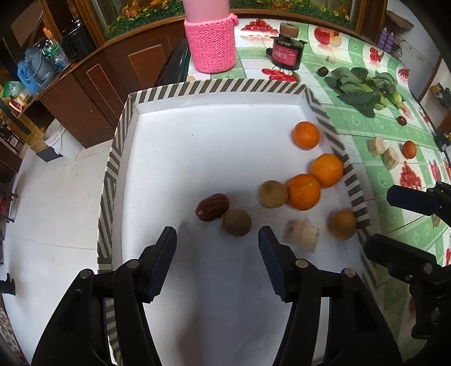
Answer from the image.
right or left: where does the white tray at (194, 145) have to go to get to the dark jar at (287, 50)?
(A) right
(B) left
A
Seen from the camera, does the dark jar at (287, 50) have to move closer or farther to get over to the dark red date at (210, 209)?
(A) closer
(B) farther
A
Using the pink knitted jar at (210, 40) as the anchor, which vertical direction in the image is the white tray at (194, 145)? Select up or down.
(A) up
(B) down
B
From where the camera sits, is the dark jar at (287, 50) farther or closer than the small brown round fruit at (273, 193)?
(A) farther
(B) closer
A
